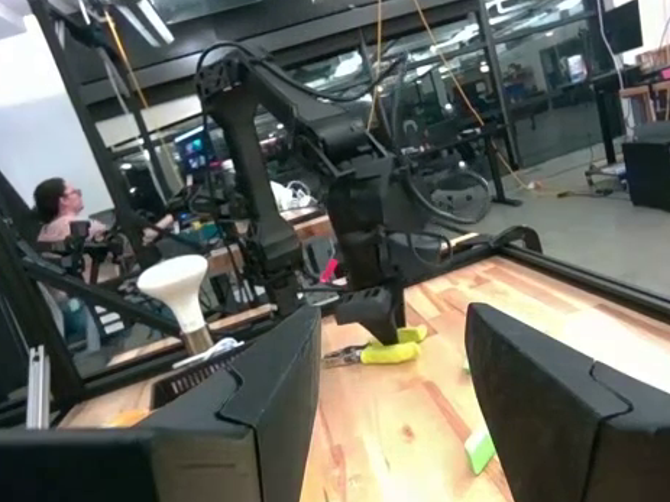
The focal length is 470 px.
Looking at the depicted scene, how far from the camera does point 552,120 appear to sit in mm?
4579

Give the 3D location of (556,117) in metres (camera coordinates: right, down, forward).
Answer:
(2.192, -1.318, 4.578)

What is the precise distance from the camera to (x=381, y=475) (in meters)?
0.380

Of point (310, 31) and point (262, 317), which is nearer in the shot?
point (262, 317)

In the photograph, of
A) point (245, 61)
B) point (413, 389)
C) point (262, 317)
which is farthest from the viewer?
point (262, 317)

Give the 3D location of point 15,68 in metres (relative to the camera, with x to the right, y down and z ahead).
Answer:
(-2.311, -1.320, 3.532)

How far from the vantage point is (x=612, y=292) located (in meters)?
0.524

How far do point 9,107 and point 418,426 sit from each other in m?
4.155

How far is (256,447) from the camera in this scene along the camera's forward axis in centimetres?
6.1

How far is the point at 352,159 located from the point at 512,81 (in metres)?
4.529

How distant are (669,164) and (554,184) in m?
1.692

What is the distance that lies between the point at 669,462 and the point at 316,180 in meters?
0.523

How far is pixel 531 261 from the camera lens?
2.307ft

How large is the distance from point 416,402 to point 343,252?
7.16 inches

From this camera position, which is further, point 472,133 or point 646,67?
point 472,133

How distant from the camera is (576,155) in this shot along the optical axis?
4652 millimetres

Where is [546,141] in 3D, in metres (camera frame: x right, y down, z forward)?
(2.100, -1.093, 4.605)

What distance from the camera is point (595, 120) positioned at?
461.2 cm

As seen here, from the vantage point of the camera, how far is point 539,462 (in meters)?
0.077

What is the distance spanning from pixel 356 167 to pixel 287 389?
43.6 centimetres

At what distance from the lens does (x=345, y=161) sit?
0.506 meters

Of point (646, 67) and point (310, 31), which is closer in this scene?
point (646, 67)

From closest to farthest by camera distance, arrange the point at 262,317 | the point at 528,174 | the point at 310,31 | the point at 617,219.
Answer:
the point at 262,317 → the point at 617,219 → the point at 310,31 → the point at 528,174
